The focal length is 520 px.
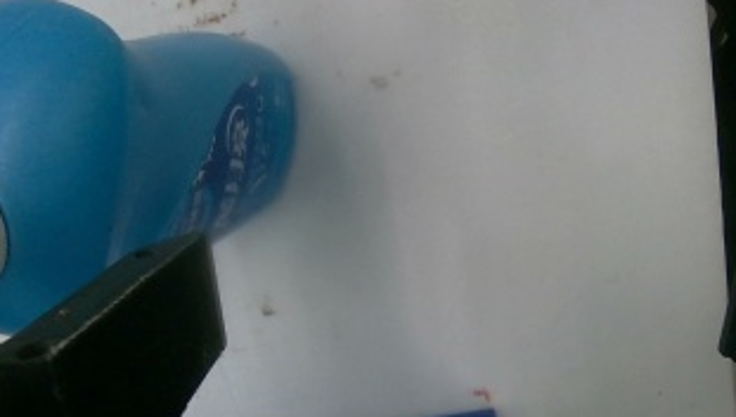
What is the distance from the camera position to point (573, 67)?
249 mm

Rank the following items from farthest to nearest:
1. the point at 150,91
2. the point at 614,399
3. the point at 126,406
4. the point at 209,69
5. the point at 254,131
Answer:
the point at 614,399, the point at 254,131, the point at 209,69, the point at 150,91, the point at 126,406

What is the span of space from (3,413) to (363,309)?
241 mm

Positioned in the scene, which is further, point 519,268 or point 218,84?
point 519,268

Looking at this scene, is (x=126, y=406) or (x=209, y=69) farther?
(x=209, y=69)

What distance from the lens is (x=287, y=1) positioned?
262 millimetres

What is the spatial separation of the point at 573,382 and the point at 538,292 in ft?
0.204

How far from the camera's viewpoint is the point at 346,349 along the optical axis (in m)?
0.303

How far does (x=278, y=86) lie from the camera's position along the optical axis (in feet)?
0.817

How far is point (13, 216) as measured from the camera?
12.2 centimetres

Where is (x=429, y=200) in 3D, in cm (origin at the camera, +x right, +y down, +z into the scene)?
(3.4, -0.4, 27.5)

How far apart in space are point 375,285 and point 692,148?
0.183 meters

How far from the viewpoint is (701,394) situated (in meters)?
0.279

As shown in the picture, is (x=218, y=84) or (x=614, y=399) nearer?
(x=218, y=84)

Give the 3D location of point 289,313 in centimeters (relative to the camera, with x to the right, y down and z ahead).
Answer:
(-4.5, 6.2, 30.3)

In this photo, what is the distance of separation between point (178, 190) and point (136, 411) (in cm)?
10.6

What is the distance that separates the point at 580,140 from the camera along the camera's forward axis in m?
0.256

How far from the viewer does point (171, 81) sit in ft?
0.557

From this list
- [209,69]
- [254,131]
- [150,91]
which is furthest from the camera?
[254,131]

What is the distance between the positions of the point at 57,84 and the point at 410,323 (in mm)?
214

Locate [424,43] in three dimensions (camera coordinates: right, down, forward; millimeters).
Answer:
(29, -81, 257)

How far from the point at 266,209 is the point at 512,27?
0.160m

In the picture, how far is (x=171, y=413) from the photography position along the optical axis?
80 mm
